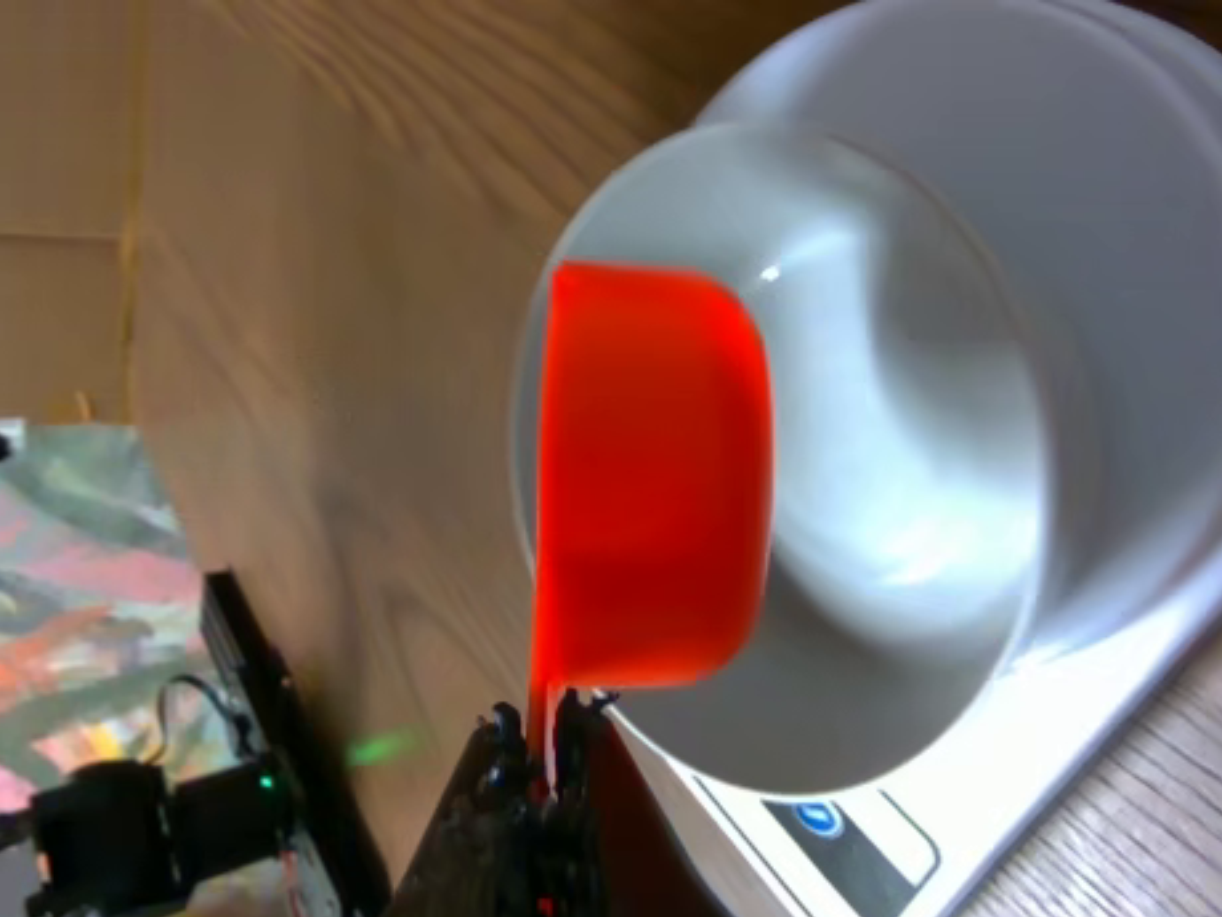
The length of the scoop is about 5.5 centimetres.
The nearer to the camera, of the bowl and the scoop, is the scoop.
A gripper closing on the scoop needs an opening of about 2.9 centimetres.
